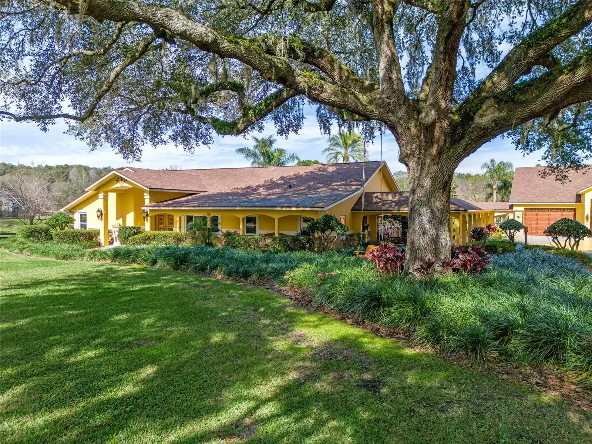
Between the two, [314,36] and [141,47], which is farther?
[314,36]

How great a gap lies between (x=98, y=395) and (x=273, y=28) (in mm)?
9847

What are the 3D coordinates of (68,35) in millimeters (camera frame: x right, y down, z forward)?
(-6040, -4941, 8648)

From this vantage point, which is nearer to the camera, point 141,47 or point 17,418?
point 17,418

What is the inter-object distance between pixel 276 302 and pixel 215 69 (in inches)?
279

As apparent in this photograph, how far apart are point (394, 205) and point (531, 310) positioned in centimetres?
1223

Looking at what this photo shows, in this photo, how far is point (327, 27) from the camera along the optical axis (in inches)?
385

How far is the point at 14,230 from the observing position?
83.4 ft

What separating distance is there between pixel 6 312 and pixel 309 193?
1251 centimetres

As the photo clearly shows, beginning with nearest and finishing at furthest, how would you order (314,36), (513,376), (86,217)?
(513,376), (314,36), (86,217)

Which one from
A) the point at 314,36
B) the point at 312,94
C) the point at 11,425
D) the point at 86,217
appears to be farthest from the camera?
the point at 86,217

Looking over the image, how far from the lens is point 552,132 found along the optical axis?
10508mm

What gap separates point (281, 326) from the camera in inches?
218

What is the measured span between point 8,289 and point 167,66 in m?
7.51

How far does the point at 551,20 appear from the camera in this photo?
6.31 meters

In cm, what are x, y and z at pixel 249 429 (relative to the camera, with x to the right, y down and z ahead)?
(-41, 183, 288)

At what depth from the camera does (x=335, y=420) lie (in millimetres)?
3006

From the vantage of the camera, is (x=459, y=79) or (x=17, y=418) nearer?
(x=17, y=418)

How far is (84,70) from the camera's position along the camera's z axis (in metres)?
9.77

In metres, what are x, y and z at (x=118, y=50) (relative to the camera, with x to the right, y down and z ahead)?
(-5.28, -5.09, 9.69)

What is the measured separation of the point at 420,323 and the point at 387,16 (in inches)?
257

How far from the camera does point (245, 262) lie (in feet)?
32.7

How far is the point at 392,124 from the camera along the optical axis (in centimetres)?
721
